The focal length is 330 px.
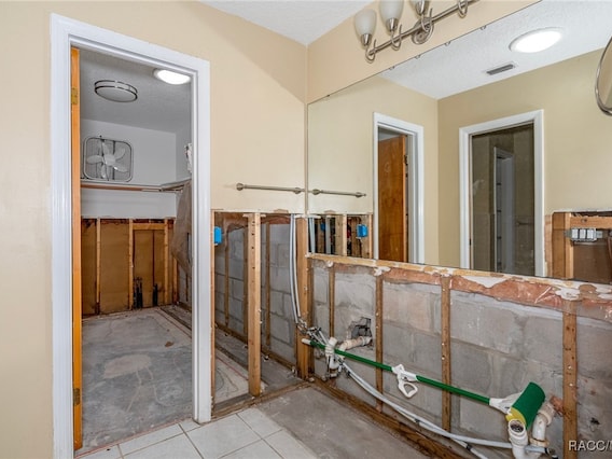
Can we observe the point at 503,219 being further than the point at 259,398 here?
No

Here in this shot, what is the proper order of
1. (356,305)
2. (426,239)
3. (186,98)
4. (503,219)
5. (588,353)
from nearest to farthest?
(588,353)
(503,219)
(426,239)
(356,305)
(186,98)

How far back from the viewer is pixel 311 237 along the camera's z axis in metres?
2.47

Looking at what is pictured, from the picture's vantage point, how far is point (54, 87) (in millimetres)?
1543

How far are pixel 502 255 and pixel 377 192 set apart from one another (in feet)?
2.85

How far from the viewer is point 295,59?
2.42m

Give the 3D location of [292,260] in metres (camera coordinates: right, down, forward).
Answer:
(-0.10, 0.23, 2.50)

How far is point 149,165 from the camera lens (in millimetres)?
4701

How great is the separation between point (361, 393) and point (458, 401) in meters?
0.65

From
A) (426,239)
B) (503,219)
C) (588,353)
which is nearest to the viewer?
(588,353)

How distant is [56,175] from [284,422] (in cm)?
180

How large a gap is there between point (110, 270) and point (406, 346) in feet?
13.3

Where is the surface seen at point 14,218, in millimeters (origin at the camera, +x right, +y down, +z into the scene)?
(-1313, -51, 1471)

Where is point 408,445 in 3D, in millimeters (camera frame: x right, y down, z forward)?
(546, 1145, 1744)

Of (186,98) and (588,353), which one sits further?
(186,98)

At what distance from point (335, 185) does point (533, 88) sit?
4.12 feet

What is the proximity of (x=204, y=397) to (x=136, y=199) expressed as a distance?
3.53 m

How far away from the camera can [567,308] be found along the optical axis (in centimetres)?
126

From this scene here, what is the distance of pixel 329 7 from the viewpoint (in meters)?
2.01

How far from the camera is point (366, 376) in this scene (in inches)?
81.2

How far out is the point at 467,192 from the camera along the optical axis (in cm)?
167

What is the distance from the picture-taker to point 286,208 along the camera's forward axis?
7.81 ft
